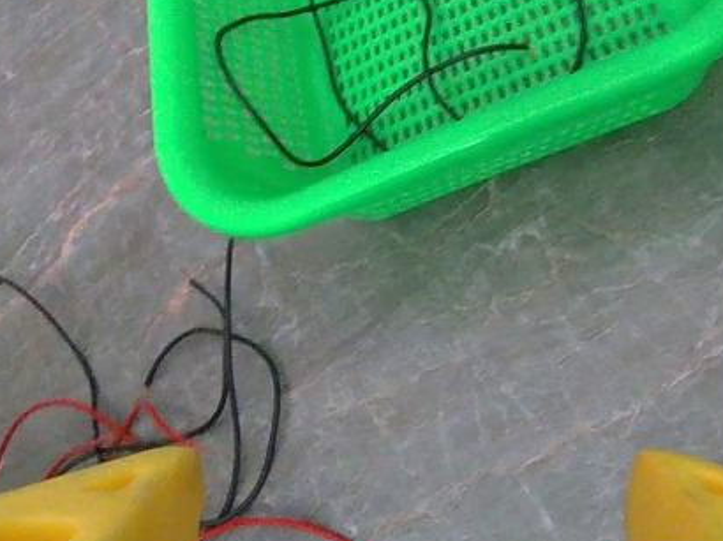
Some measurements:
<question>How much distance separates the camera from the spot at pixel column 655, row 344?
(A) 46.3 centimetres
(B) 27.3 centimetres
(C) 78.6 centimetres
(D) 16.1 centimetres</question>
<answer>B</answer>
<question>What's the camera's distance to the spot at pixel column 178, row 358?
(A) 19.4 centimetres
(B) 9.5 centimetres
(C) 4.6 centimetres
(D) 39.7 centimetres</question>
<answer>D</answer>
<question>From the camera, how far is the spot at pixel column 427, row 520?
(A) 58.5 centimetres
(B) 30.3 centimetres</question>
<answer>B</answer>
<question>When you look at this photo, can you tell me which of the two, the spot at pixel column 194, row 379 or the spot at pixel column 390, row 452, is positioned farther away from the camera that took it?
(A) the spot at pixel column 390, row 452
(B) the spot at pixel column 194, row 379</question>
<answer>B</answer>
